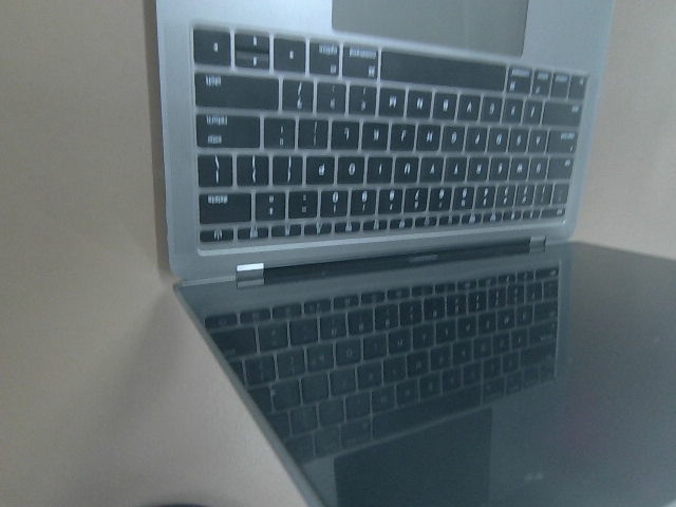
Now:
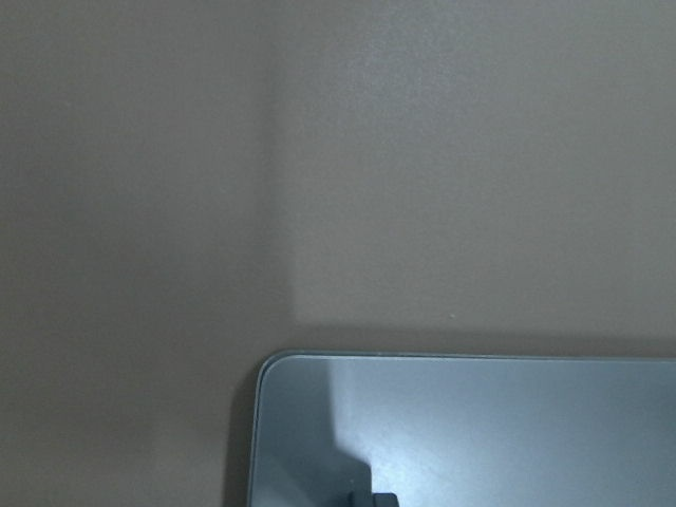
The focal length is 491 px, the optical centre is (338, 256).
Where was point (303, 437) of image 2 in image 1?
out of view
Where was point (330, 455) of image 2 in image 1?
out of view
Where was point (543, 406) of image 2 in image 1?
out of view
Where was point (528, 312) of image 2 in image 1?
out of view
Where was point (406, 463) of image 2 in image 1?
out of view
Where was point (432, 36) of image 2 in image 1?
out of view
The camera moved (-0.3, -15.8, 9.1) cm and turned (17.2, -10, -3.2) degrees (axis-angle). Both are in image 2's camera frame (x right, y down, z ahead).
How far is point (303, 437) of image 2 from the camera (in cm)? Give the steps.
In image 1: out of view, so can't triangulate
Depth by eye ≈ 16.3 cm
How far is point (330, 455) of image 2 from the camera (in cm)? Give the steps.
In image 1: out of view, so can't triangulate
Depth by eye ≈ 16.6 cm
